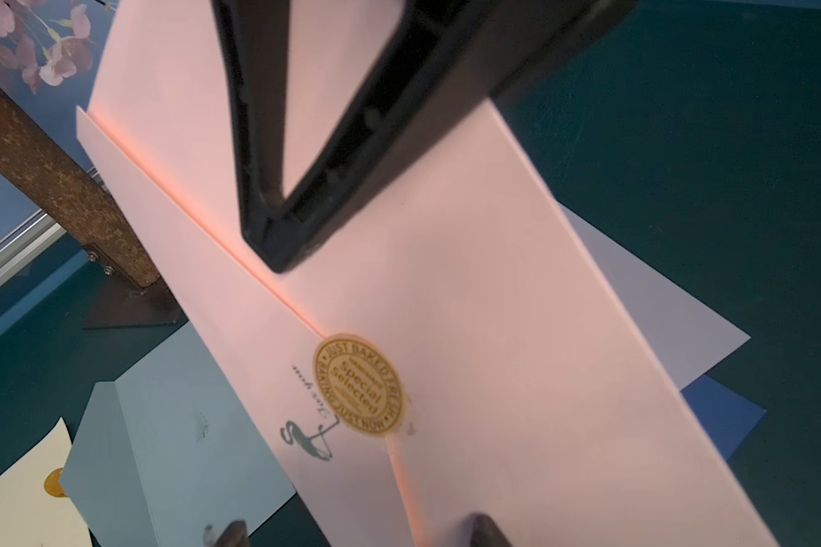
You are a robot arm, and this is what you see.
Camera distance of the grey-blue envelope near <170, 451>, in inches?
14.0 inches
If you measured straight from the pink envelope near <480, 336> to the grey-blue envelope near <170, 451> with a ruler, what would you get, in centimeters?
34.9 centimeters
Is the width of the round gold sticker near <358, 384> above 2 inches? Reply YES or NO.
NO
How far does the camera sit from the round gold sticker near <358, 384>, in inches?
4.3 inches
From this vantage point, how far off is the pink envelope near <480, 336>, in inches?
3.3 inches
